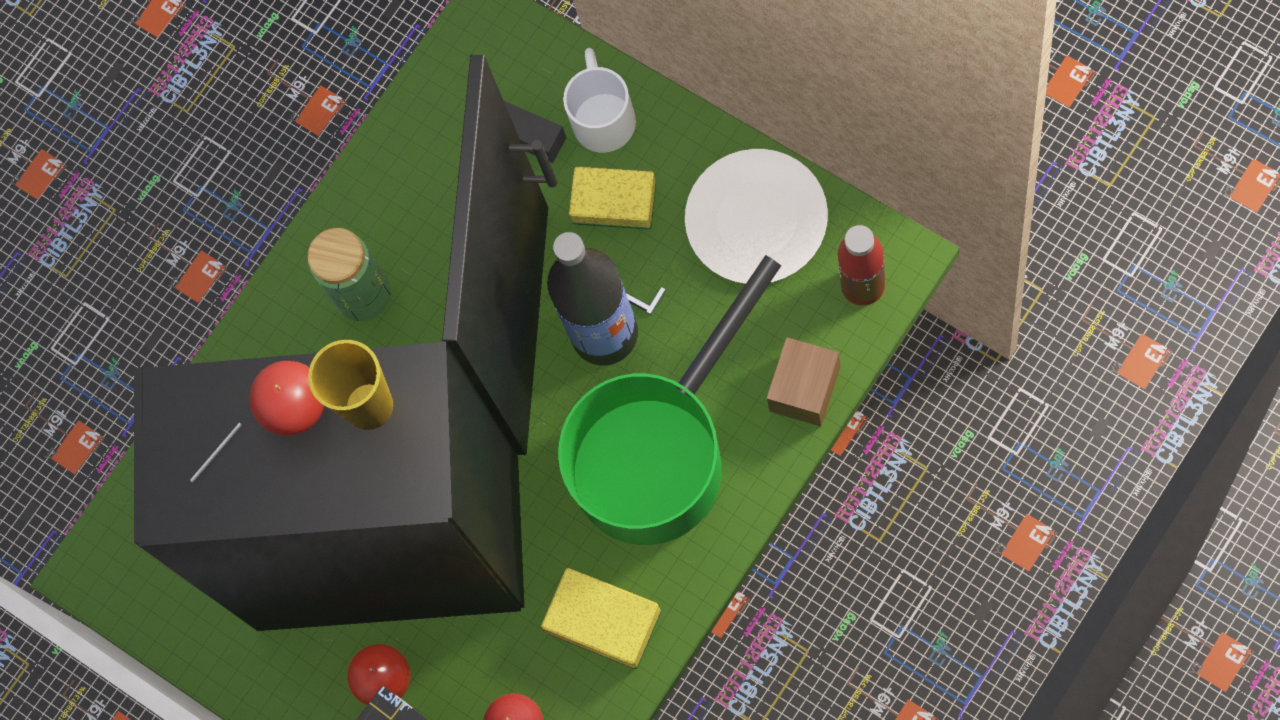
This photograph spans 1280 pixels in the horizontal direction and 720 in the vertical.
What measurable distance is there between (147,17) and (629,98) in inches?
52.54

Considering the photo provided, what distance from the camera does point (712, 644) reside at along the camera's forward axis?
3592mm

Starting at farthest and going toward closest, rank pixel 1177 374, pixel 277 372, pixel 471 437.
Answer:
1. pixel 1177 374
2. pixel 471 437
3. pixel 277 372

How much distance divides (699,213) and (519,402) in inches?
12.12

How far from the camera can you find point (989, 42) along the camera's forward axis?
265.8cm

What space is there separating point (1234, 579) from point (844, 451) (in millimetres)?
566

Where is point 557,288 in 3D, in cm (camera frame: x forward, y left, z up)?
(266.9, 8.6, 7.4)

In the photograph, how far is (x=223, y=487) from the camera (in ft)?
7.877

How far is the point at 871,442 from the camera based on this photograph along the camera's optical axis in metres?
3.648

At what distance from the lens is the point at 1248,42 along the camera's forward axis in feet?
12.319

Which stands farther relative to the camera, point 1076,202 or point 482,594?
point 1076,202

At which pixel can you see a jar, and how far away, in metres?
[349,274], 2.767 metres

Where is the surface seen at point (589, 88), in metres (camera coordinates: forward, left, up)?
(2.924, 0.057, 0.309)

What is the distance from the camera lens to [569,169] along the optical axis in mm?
2930

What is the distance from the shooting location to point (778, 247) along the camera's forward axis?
2873 mm

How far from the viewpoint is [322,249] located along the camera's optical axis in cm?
277.8

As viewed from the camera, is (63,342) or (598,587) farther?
(63,342)

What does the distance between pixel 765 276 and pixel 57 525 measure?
1442mm
